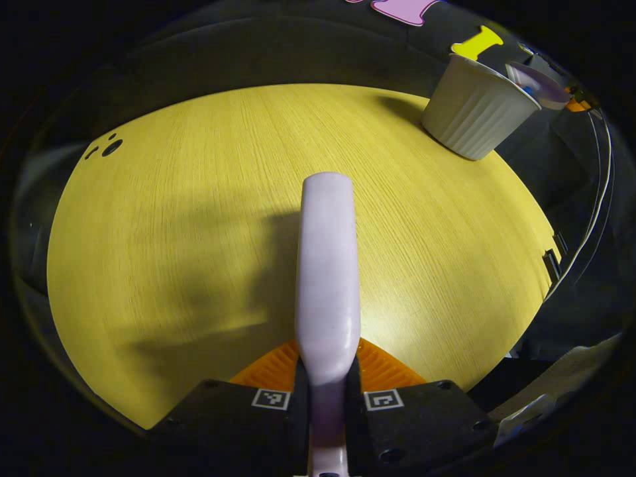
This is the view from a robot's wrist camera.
depth of the point at <320, 161> relative to the broom handle at <326, 265>, how much more
The point at <320, 161> is 116 mm farther back.
Between the bench at <180, 218> and the broom handle at <326, 265>, what's the distance?
152 mm or so.
The point at <167, 150>: how much farther than the bench at <180, 218>?
Looks like 33 mm.
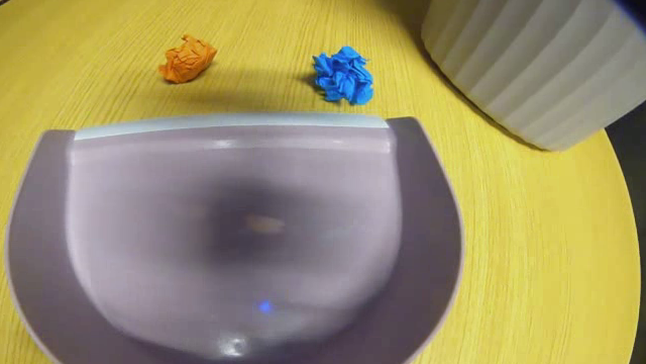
depth of the blue paper ball at <342, 77> relative to the grey dustpan at <236, 243>, how much more
The blue paper ball at <342, 77> is 53 mm farther back.
Between the grey dustpan at <236, 243> and the orange paper ball at <188, 60>, what's the distance?
139 mm or so.
The point at <496, 159>: how much farther than the point at <471, 246>?
Looks like 43 mm.
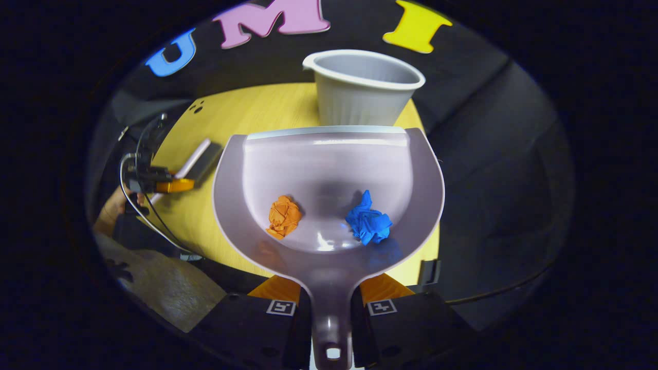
depth of the point at <350, 128> relative to the point at <402, 228>, how much more
The point at <350, 128> is 21 mm farther back.
Between the point at <344, 310> and the point at <213, 173>, what's the distance?
422 mm or so.
The point at <260, 79>: how much farther than the orange ball at <284, 217>?
Looks like 284 mm.
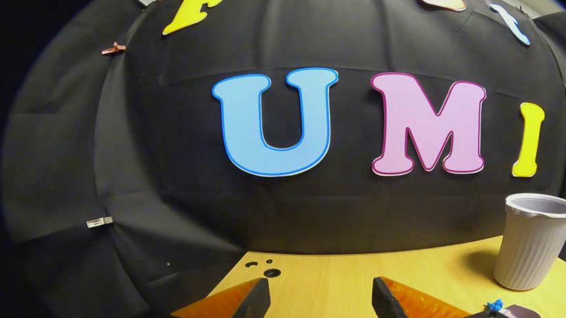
depth of the point at <380, 247> relative to the point at <427, 156>, how much more
The point at <380, 247> is 88 mm farther back.
Between the point at <422, 210> and the black cloth wall at <318, 213>, what's the distance?
303 mm or so.
